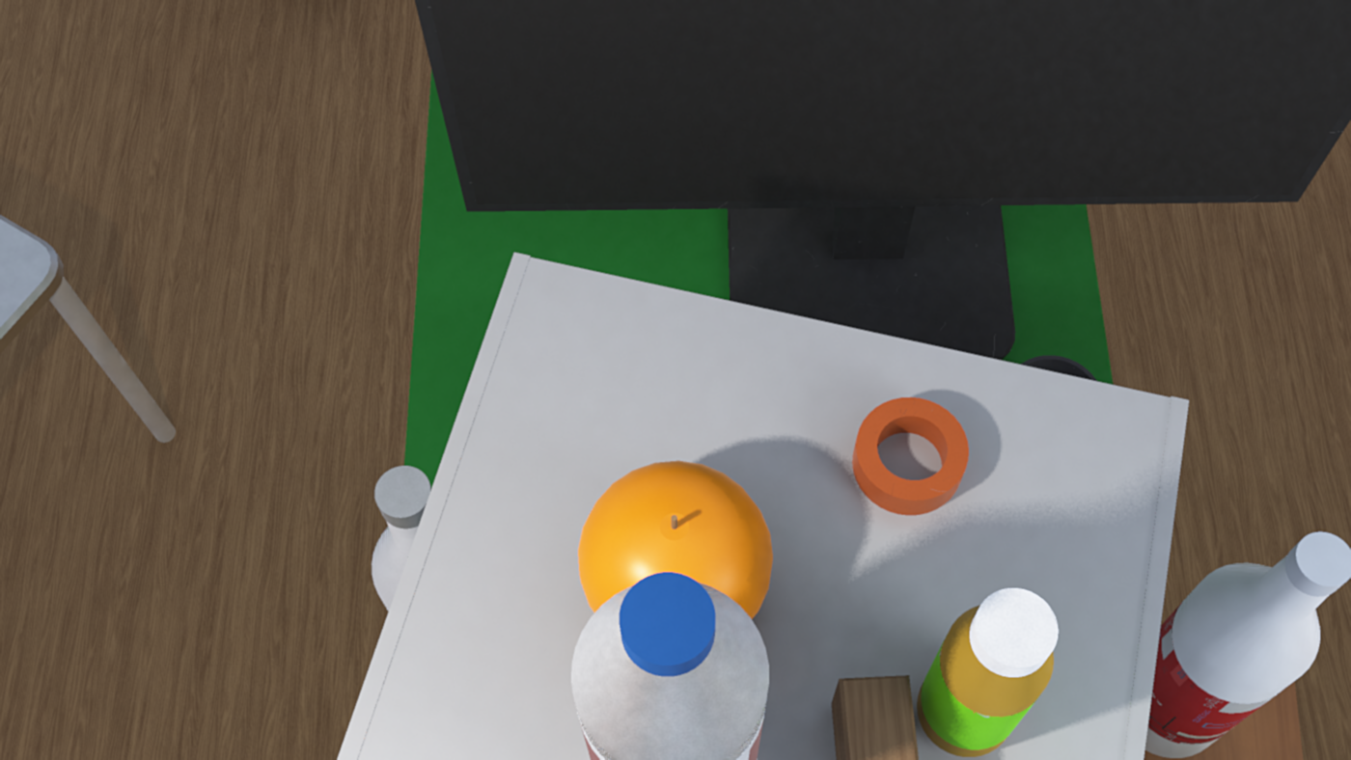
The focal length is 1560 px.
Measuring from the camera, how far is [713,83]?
101.0 cm

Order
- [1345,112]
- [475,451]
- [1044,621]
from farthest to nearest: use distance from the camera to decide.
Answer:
[1345,112] > [475,451] > [1044,621]

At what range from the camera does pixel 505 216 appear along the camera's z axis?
1267 millimetres

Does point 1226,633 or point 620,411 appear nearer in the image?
point 620,411

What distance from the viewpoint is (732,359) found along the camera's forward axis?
2.472 feet

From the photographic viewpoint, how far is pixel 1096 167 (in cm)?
110.1

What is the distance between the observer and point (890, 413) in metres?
0.719

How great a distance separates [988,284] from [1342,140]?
4.579ft

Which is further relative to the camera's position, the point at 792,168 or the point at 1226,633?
the point at 792,168

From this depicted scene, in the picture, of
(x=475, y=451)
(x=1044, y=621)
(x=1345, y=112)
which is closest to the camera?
(x=1044, y=621)

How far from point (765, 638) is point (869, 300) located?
56.5cm

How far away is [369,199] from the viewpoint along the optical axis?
2330 mm

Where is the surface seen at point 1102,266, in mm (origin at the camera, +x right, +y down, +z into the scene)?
(620, -165, 2266)

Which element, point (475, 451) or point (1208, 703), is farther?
point (1208, 703)

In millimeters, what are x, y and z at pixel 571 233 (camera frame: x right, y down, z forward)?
(-84, -118, 1259)

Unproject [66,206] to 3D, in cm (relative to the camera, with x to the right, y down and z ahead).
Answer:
(-90.9, -25.9, 233.0)

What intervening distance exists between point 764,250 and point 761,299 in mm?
45

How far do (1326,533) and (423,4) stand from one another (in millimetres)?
593

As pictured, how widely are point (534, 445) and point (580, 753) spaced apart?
147 millimetres

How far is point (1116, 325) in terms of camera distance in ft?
7.295

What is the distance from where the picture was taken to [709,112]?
1039 mm

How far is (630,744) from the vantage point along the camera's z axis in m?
0.519

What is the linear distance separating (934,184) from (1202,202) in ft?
0.663
